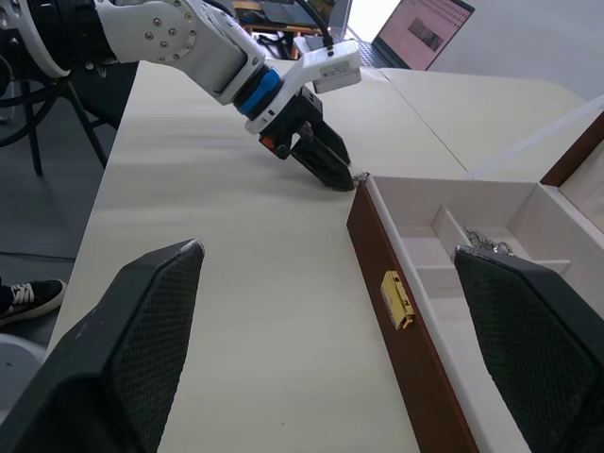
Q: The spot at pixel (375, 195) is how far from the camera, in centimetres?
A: Roughly 27.8 cm.
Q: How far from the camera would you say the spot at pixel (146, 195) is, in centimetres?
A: Maybe 32.7 cm.
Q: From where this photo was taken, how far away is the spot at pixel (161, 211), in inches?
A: I'd say 12.4 in.
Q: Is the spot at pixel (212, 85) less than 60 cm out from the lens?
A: Yes.
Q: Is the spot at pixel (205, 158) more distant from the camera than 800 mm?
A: No.
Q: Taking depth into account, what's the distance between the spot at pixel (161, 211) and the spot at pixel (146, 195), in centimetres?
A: It's about 2.6 cm.
